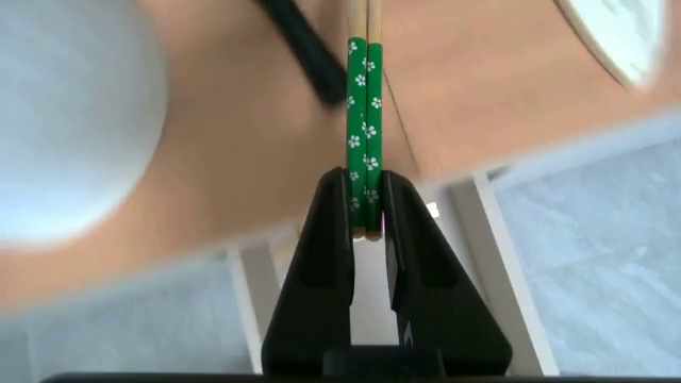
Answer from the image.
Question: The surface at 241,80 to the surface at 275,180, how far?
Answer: 67 millimeters

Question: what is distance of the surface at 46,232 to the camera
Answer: 199 millimeters

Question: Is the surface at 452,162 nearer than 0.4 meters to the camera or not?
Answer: yes

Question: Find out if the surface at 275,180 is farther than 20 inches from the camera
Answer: no

